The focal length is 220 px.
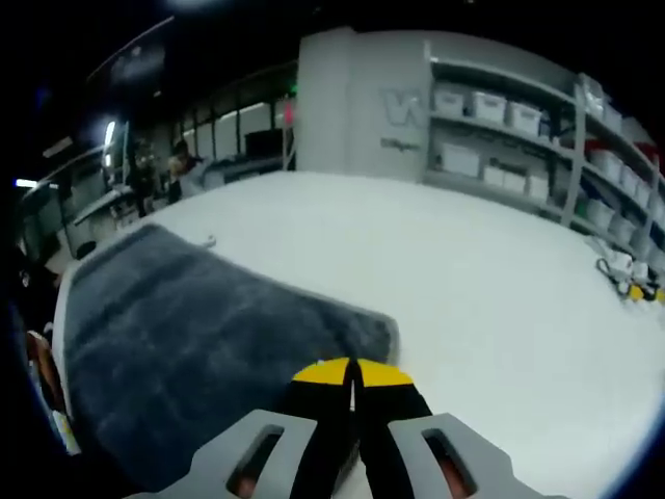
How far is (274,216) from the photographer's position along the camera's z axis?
1.523ft

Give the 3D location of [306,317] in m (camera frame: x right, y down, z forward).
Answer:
(-0.039, 0.056, 0.204)

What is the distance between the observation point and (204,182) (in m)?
1.960

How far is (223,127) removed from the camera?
3.395 meters

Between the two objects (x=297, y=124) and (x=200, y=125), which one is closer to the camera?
(x=297, y=124)

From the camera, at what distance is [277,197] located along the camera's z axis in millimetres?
622

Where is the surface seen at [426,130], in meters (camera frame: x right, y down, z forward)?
(0.678, -1.098, 1.570)

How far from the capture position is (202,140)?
369.0 cm

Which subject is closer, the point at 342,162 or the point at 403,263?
the point at 403,263

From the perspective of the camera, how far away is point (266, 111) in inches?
118.88

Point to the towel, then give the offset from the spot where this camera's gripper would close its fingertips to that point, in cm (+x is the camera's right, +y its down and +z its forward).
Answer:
(186, 343), offset (-16.4, 2.5, 3.0)

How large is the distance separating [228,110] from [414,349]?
4924 mm

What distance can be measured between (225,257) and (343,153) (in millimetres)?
2444

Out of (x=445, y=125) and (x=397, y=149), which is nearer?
(x=445, y=125)

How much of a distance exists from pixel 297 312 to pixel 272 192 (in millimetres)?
566

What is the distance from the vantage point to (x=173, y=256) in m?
0.296

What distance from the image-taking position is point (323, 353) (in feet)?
0.550

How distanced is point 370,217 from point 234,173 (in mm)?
2237
